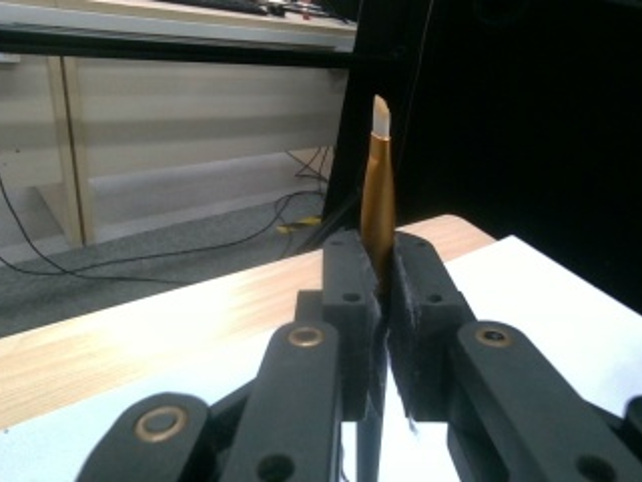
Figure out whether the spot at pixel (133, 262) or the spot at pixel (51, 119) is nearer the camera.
The spot at pixel (51, 119).

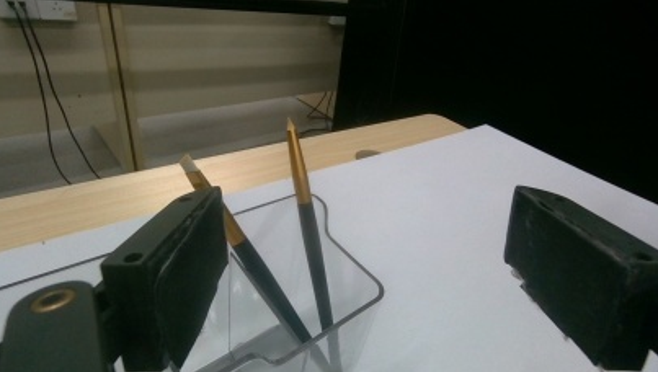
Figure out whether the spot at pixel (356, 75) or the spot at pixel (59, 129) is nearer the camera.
The spot at pixel (59, 129).

